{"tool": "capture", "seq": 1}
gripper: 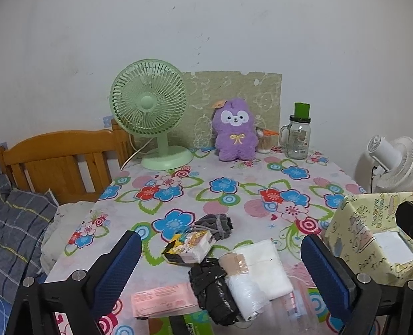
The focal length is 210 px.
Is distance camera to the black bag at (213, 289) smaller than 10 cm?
No.

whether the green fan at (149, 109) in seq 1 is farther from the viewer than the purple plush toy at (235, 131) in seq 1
No.

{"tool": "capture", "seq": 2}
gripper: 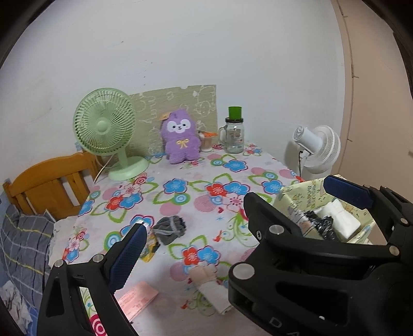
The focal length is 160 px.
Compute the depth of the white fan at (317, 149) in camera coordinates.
Approx. 68.8 cm.

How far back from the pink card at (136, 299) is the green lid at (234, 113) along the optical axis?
Approx. 37.9 cm.

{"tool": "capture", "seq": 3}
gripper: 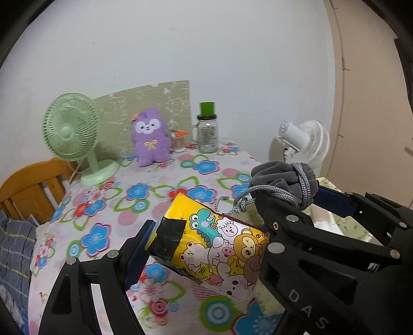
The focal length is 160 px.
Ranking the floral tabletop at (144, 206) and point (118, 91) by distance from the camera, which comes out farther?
Point (118, 91).

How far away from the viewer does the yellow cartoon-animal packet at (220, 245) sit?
Approx. 9.1 cm.

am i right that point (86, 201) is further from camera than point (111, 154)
No.

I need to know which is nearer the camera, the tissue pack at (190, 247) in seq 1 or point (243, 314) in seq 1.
Point (243, 314) in seq 1.

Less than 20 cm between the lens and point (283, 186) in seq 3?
Yes.

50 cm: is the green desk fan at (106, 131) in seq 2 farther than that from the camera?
No.

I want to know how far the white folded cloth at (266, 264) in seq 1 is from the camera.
Approx. 23.6 cm.

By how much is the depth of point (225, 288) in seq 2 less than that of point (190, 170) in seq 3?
29.5 cm.

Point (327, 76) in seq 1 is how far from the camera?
Approx. 64.4 cm.

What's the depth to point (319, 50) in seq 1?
Approx. 60.1 cm.

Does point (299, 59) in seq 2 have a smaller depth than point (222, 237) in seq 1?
No.

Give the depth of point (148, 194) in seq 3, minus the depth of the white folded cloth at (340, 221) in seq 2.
17.3 cm.

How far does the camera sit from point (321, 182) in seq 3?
Approx. 24.4 cm.

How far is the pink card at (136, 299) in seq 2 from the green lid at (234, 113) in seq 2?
Approx. 61.7 cm.

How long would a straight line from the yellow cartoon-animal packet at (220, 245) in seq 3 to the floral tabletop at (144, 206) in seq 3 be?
Approx. 30.7 cm.

